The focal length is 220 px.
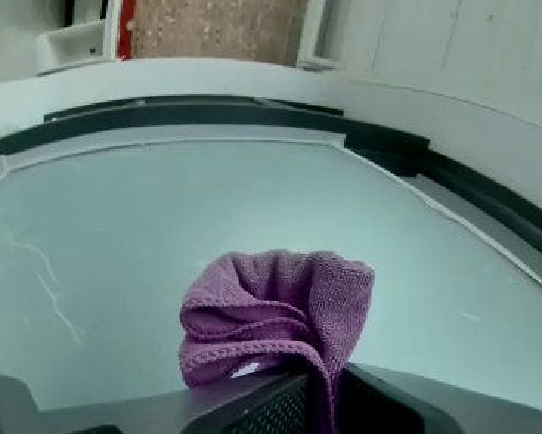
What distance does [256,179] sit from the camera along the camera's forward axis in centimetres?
44.9

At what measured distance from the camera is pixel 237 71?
1440 mm

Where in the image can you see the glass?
(79,223)

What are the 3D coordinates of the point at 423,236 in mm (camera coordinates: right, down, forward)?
(241, 26, 302)

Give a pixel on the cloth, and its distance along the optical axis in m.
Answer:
(278, 312), 0.098 m

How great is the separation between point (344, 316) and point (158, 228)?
0.268m

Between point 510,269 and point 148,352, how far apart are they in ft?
1.638

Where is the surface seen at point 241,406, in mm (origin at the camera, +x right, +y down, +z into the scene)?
(-13, 60, 58)

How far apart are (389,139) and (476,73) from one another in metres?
0.674

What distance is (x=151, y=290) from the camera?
0.198 metres

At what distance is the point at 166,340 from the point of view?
15.4 centimetres

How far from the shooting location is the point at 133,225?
0.962 feet

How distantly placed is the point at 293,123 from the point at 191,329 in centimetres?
78.2

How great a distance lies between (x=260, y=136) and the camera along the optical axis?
76.5cm

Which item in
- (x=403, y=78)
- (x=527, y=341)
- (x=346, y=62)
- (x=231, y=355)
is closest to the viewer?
(x=231, y=355)

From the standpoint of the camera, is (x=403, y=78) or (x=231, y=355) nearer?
(x=231, y=355)

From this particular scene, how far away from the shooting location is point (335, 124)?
0.808 meters

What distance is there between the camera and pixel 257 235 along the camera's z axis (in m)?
0.281

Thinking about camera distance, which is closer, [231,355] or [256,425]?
[256,425]
